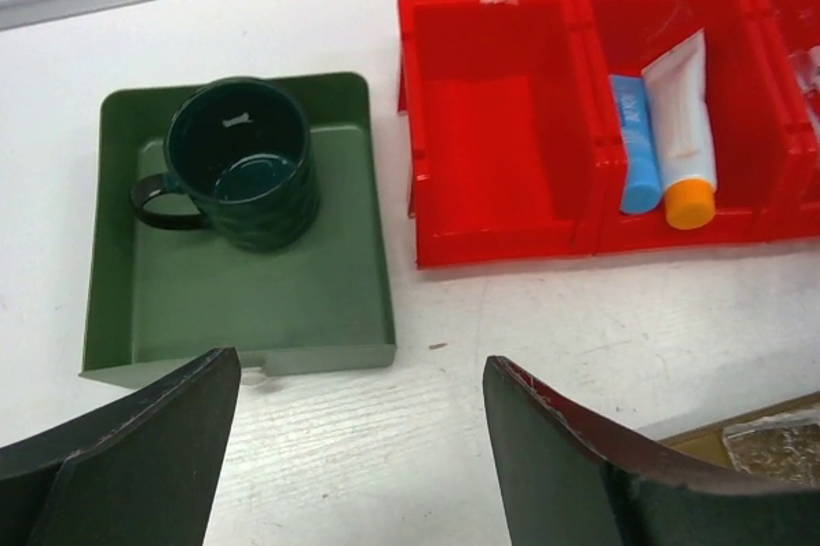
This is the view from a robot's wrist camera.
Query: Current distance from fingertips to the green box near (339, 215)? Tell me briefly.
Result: roughly 0.264 m
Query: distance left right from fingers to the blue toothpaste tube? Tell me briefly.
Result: That's 0.175 m to the right.
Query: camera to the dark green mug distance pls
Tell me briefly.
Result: Maybe 0.398 m.
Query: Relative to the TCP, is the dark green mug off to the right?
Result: No
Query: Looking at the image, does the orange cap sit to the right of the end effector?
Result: Yes
